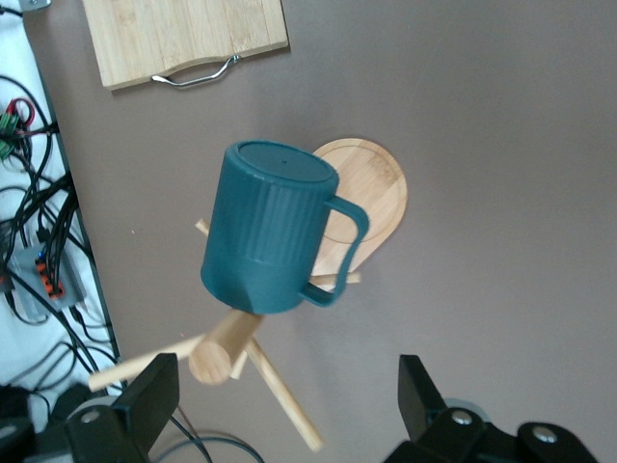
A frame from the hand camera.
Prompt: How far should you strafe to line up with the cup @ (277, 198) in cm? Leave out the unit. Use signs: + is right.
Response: -1.0

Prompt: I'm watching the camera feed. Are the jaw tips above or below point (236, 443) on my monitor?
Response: above

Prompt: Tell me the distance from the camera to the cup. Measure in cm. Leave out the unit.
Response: 21.7

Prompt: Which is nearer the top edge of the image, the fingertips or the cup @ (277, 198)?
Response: the cup @ (277, 198)

